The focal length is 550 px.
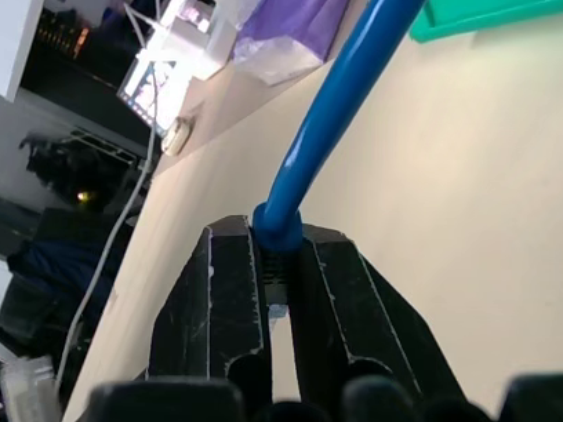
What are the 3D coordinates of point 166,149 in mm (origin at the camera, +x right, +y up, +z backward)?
(-145, 77, -680)

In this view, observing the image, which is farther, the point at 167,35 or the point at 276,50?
the point at 167,35

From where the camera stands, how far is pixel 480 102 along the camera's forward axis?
0.247m

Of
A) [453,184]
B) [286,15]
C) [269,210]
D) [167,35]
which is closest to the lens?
[269,210]

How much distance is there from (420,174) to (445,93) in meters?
0.044

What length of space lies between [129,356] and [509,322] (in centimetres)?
37.6

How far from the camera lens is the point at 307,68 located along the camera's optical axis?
0.407 meters

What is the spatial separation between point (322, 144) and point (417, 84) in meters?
0.230

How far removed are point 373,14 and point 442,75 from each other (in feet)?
0.723

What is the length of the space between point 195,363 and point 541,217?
0.541 ft

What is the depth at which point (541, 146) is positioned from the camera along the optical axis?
0.209 meters

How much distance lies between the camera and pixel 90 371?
60.2cm

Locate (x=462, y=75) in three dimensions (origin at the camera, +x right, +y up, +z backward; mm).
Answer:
(84, 63, -265)

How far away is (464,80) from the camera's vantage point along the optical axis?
0.862 feet

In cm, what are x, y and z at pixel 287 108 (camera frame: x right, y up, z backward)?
(0.4, 7.5, -40.3)

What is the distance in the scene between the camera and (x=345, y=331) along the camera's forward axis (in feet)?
0.233

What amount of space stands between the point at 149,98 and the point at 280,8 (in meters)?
0.605

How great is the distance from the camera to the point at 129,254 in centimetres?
67.6

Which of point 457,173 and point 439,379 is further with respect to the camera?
point 457,173

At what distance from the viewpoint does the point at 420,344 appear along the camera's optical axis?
7.3cm

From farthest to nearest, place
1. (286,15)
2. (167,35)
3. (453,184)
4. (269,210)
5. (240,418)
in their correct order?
1. (167,35)
2. (286,15)
3. (453,184)
4. (269,210)
5. (240,418)

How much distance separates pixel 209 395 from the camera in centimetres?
5.9

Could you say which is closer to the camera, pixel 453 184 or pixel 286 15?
pixel 453 184
